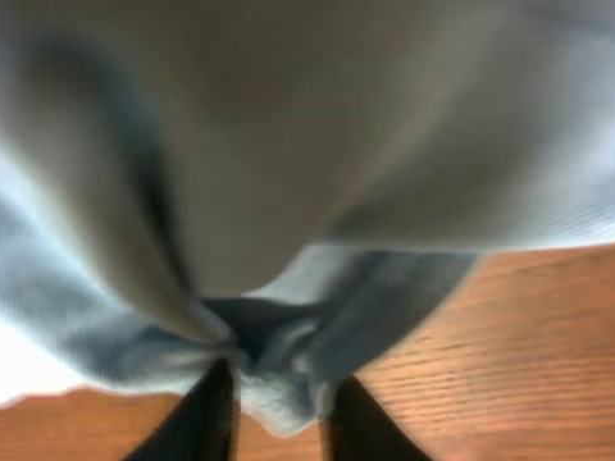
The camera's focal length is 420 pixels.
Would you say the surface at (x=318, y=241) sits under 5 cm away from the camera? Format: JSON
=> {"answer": false}
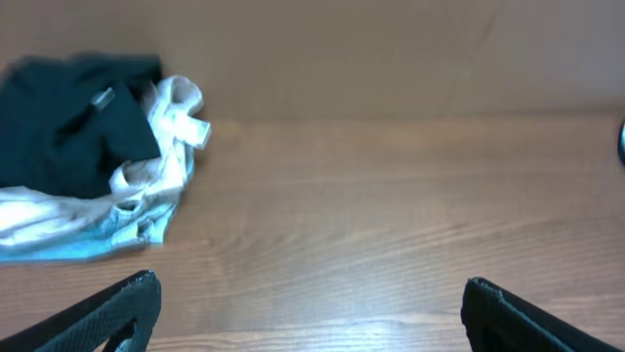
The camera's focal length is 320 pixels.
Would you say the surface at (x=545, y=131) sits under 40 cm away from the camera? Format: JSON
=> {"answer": false}
